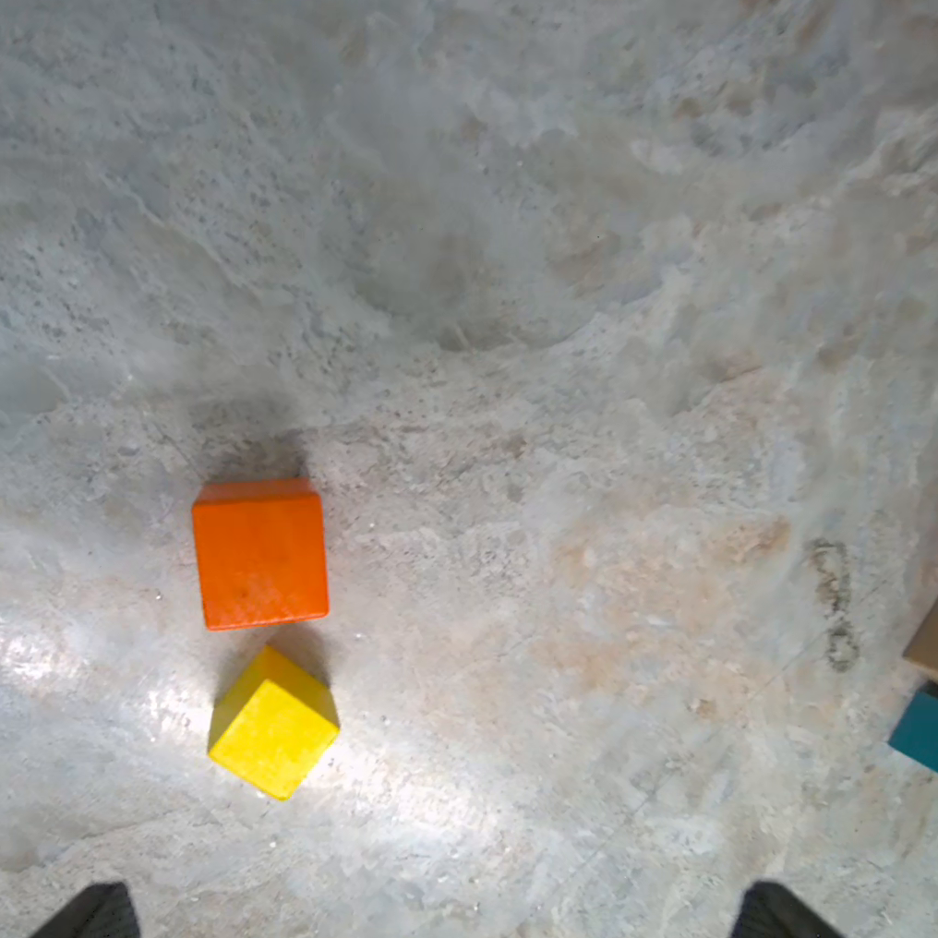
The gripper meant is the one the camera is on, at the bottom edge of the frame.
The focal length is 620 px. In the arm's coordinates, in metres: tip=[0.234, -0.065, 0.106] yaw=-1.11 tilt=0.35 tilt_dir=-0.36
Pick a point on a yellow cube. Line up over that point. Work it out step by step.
Yellow cube: pixel (271, 721)
Where the gripper would land: (344, 662)
Gap right in the picture ≈ -0.022 m
Gap up in the picture ≈ -0.004 m
Picture right, in the arm's axes = (cos(yaw), sin(yaw)) = (cos(-1.11), sin(-1.11)) = (0.445, -0.896)
Picture up, in the arm's axes = (-sin(yaw), cos(yaw)) = (0.896, 0.445)
Move = gap right × picture right + gap up × picture up = -0.022 × (0.445, -0.896) + (-0.004) × (0.896, 0.445) = (-0.013, 0.018) m
New position = tip + move = (0.234, -0.065) + (-0.013, 0.018) = (0.221, -0.047) m
Length of the move = √((-0.013)² + 0.018²) = 0.022 m
Lined up before the move (within 0.02 m)? 0.022 ≥ 0.02, so no
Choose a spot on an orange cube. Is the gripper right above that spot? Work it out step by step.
Orange cube: pixel (258, 551)
Where the gripper would land: (344, 662)
Gap right in the picture ≈ -0.023 m
Gap up in the picture ≈ 0.039 m
Picture right, in the arm's axes = (cos(yaw), sin(yaw)) = (cos(-1.11), sin(-1.11)) = (0.445, -0.896)
Picture up, in the arm's axes = (-sin(yaw), cos(yaw)) = (0.896, 0.445)
Move = gap right × picture right + gap up × picture up = -0.023 × (0.445, -0.896) + 0.039 × (0.896, 0.445) = (0.025, 0.038) m
New position = tip + move = (0.234, -0.065) + (0.025, 0.038) = (0.259, -0.027) m
Length of the move = √(0.025² + 0.038²) = 0.045 m
Lined up (within 0.02 m)? 0.045 ≥ 0.02, so no
